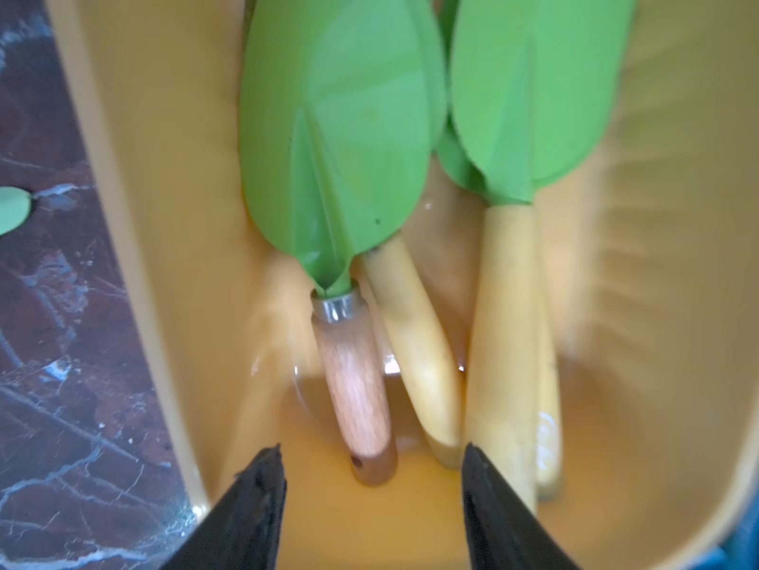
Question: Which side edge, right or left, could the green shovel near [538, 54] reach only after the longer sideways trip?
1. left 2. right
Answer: 1

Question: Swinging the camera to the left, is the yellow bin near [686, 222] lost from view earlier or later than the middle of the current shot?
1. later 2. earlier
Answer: 2

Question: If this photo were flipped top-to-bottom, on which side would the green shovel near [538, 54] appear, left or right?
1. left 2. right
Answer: 2

